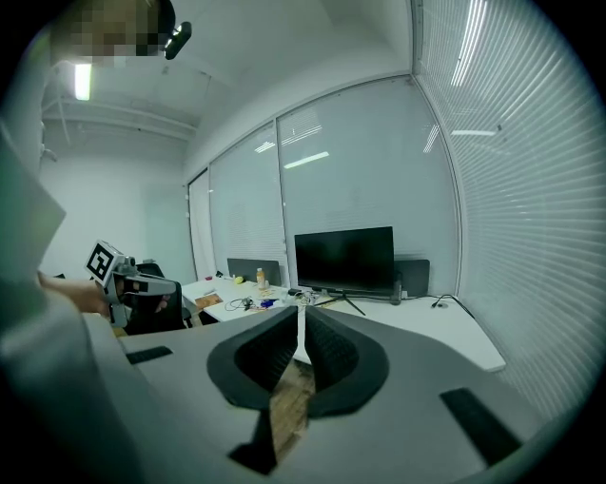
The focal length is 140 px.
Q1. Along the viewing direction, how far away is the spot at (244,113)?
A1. Roughly 1357 mm

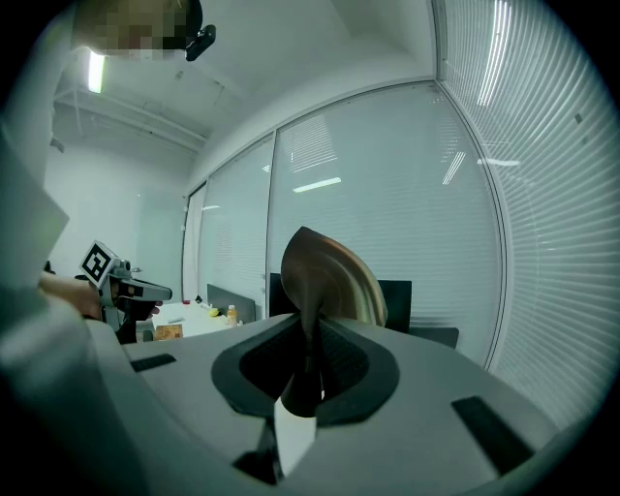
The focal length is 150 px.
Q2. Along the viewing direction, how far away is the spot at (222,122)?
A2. Roughly 1937 mm

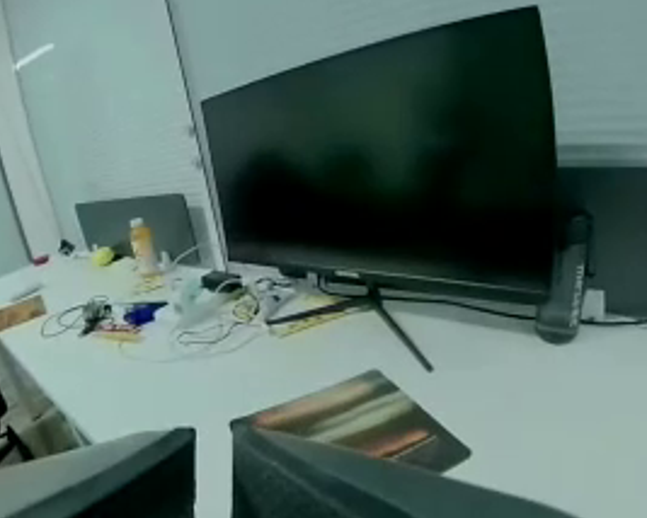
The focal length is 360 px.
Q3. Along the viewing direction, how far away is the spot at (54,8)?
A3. Roughly 1040 mm

